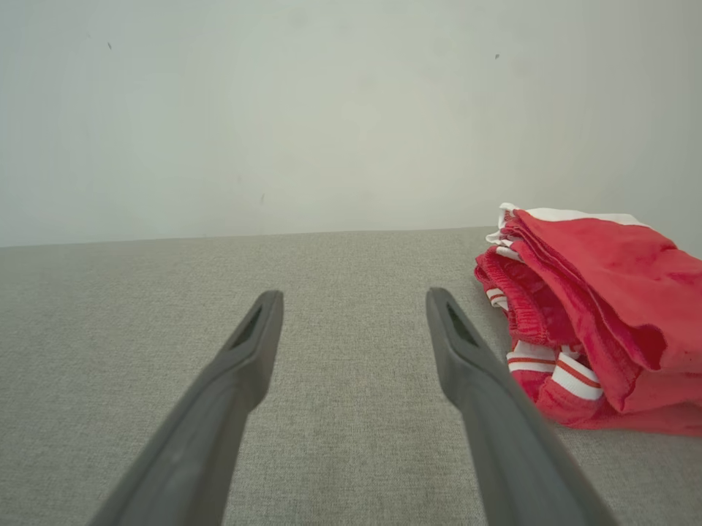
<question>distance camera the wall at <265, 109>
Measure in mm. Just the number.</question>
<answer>586</answer>
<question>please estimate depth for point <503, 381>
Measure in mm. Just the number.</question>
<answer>73</answer>
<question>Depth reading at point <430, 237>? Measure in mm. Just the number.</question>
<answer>448</answer>
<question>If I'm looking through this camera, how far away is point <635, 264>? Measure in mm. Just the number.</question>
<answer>232</answer>
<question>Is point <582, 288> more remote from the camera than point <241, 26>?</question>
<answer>No.</answer>
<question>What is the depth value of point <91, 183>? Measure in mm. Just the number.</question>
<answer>646</answer>
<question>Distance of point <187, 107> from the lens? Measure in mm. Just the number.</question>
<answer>589</answer>
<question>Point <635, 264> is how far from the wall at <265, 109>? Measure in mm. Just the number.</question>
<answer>542</answer>
